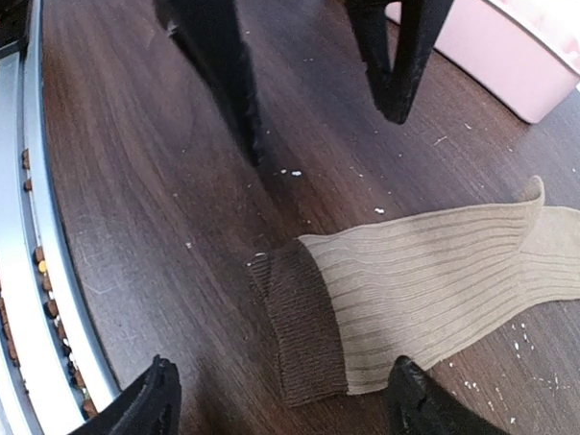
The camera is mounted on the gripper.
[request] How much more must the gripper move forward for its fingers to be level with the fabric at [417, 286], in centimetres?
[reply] Along the gripper's pointing direction, the fabric at [417, 286] lies ahead of the fingertips by 6.1 centimetres.
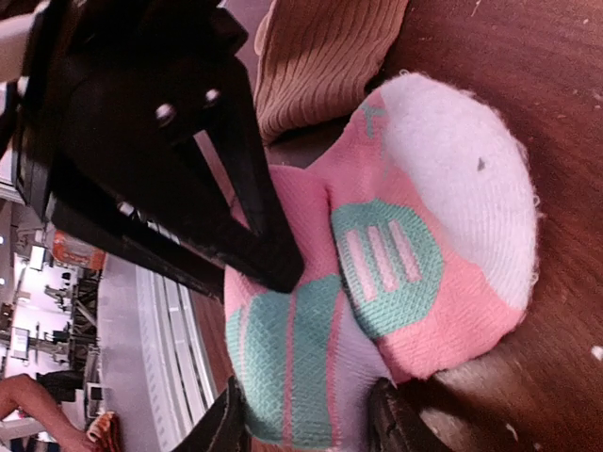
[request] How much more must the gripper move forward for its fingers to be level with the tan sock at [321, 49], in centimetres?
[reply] Along the gripper's pointing direction, the tan sock at [321, 49] lies ahead of the fingertips by 9.4 centimetres.
